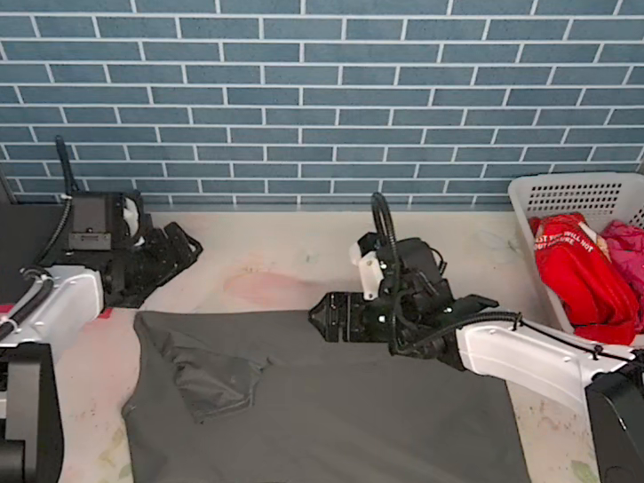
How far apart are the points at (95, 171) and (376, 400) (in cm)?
66.0
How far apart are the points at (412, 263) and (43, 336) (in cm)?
39.6
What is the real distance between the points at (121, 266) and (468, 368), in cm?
41.4
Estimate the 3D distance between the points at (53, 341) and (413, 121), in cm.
74.7
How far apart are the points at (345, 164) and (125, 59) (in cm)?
41.7
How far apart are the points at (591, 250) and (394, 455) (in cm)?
42.8
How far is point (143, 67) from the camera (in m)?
1.038
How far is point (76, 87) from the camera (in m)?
1.069
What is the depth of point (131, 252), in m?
0.850
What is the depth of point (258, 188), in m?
1.244
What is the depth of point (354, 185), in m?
1.229
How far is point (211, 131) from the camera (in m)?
1.141
